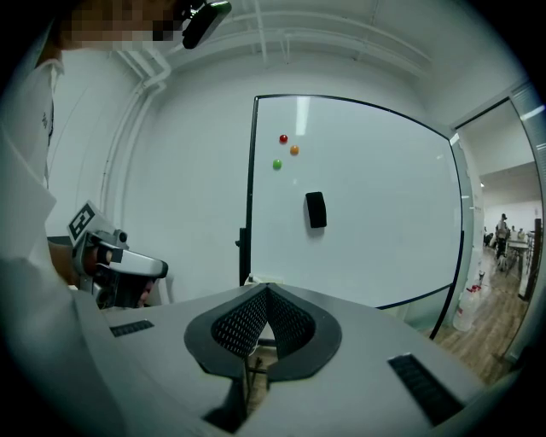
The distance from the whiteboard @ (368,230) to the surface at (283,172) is 318 mm.
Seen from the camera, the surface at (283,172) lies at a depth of 387 mm.
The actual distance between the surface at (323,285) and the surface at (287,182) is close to 331 mm.
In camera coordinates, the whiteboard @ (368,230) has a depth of 343 mm.
